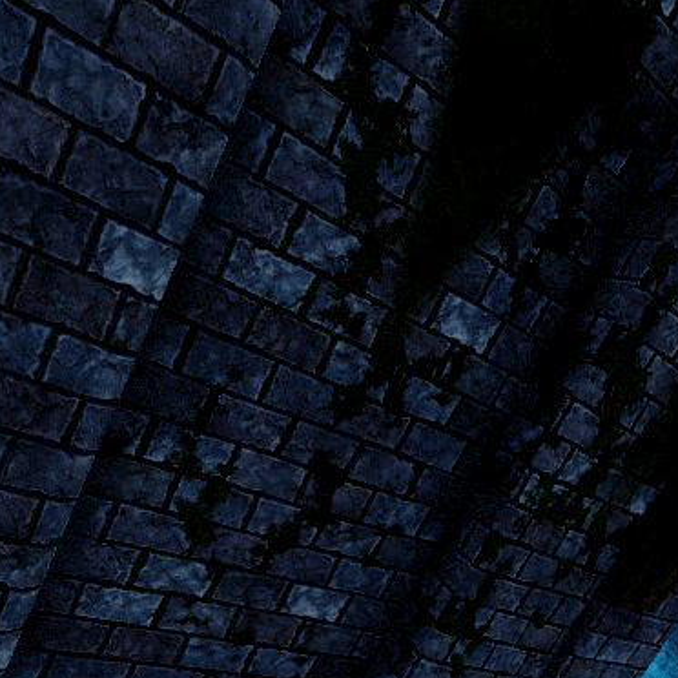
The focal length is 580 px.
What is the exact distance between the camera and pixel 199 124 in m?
1.78

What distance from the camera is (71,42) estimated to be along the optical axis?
159cm

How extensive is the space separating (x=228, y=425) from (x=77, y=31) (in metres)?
1.41

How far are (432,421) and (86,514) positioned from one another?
162 cm

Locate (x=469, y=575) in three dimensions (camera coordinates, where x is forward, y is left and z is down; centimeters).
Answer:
(283, -64, 118)

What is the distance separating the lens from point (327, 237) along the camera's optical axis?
2.36 m

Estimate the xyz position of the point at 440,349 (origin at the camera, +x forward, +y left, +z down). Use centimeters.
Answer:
(273, -44, 7)

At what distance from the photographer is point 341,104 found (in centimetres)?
226

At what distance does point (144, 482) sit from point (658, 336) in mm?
2407

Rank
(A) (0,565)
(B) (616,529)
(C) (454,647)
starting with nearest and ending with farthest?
(A) (0,565), (C) (454,647), (B) (616,529)

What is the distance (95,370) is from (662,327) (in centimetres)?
250

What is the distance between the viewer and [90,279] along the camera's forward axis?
5.67 ft

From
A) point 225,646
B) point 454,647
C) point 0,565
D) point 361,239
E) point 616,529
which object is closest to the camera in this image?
point 0,565

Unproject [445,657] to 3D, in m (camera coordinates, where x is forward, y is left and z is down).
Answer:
(2.88, -0.55, 1.65)

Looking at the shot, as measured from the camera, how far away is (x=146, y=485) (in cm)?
226

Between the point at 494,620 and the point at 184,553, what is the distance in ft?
5.50

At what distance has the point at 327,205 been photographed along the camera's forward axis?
7.63 feet

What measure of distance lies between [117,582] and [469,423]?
71.2 inches

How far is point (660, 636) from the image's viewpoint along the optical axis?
146 inches

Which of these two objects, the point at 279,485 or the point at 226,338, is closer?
the point at 226,338

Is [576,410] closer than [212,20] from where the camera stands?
No

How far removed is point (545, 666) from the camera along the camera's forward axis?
327cm
